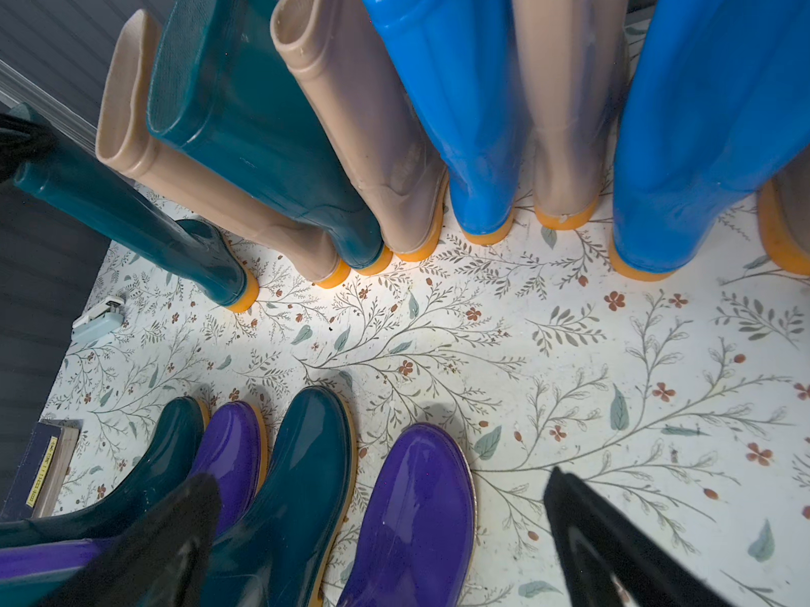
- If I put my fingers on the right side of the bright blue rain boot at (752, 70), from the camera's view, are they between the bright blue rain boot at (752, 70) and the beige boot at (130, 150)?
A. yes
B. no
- B
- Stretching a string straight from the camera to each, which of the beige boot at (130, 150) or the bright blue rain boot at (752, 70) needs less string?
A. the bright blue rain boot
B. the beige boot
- A
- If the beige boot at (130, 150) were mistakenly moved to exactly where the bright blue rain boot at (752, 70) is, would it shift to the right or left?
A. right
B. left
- A
